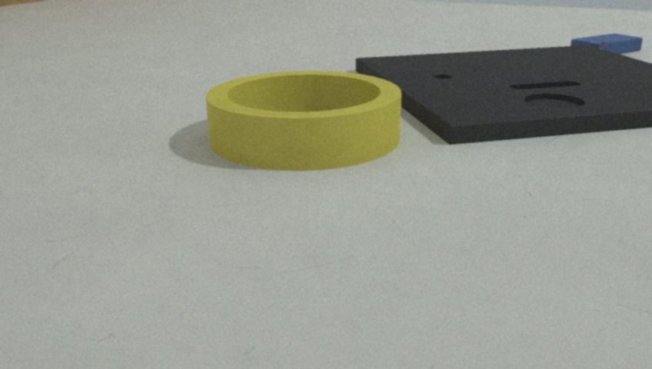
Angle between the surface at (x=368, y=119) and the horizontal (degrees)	90
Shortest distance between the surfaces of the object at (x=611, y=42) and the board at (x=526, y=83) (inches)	0.2
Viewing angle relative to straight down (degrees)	68
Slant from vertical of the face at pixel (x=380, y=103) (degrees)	88
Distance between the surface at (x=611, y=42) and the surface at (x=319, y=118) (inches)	13.4
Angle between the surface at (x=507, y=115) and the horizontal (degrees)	0
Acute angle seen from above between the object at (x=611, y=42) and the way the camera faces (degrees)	61
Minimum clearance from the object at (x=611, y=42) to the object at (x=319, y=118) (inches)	9.9
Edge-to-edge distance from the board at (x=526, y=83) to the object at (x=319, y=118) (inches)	0.7
